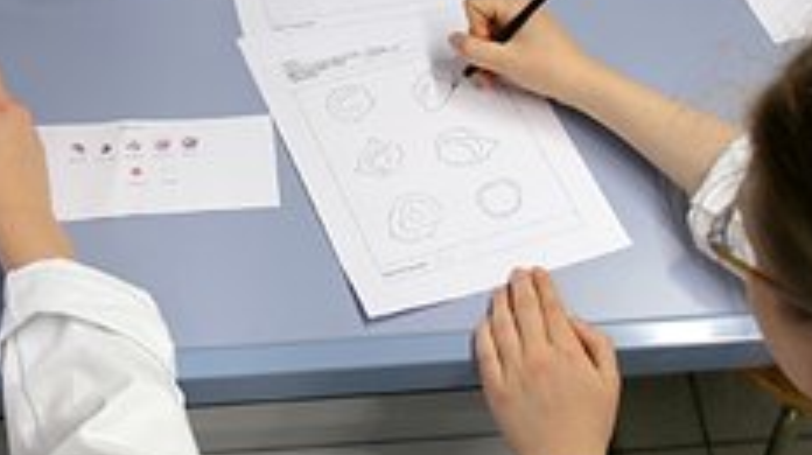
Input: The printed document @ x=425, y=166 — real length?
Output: 0.26 meters
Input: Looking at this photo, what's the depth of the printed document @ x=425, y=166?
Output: 1.38 meters
